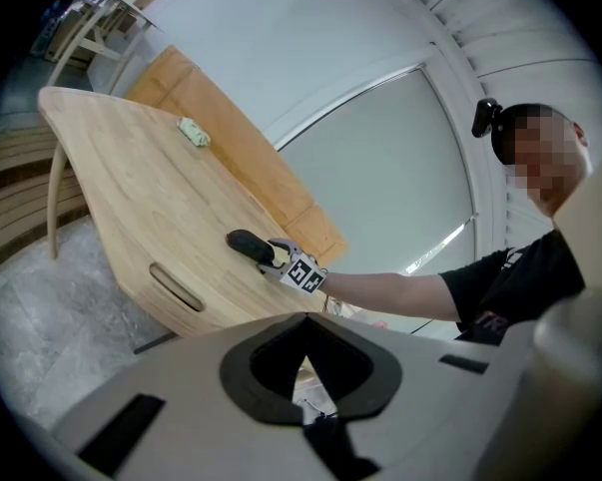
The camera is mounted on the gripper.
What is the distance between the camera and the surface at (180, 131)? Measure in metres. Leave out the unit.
0.478
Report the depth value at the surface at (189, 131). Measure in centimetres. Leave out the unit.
48.9
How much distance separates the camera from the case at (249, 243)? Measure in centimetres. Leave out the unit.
40.4
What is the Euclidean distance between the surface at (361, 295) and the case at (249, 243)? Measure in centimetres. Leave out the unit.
33.8
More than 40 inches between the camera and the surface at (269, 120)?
no
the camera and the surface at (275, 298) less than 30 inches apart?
yes
